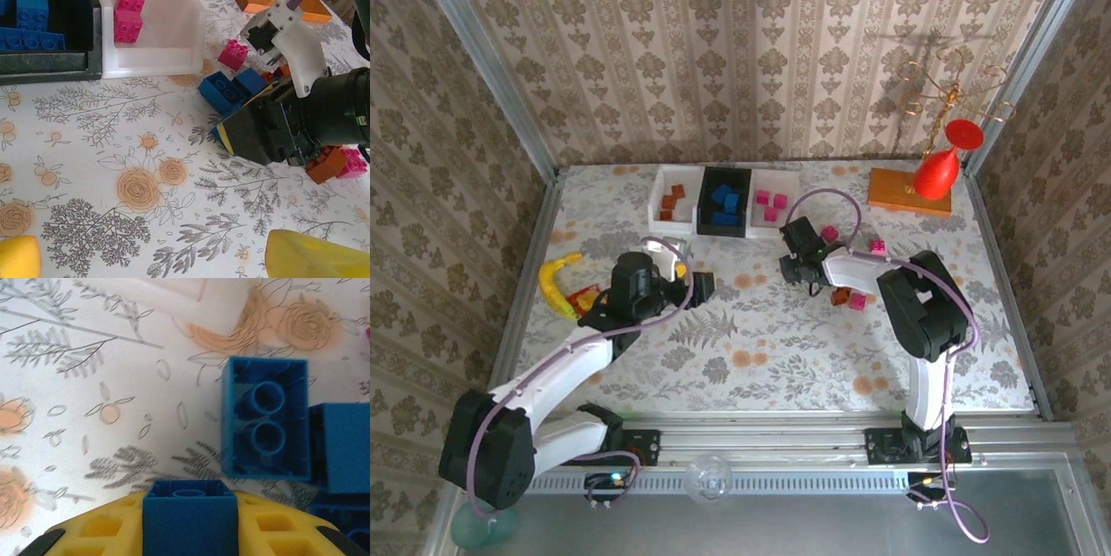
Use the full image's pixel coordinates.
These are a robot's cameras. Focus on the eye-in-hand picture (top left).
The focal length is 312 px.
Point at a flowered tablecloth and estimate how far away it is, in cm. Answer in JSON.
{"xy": [89, 183], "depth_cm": 26.9}
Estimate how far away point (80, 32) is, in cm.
31.0
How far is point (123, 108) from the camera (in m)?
0.328
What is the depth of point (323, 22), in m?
0.604
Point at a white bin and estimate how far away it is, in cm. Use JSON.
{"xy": [170, 26], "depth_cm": 38.3}
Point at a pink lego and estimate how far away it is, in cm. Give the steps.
Location: (234, 53)
Edges: (227, 66), (240, 44)
Size in pixels = √((240 - 227)² + (66 - 44)²) = 26 px
Real size ≈ 3.6 cm
Distance from the camera = focal length × real size / size in pixels = 312 × 3.6 / 26 = 43.2 cm
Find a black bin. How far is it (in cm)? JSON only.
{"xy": [21, 64], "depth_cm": 26.7}
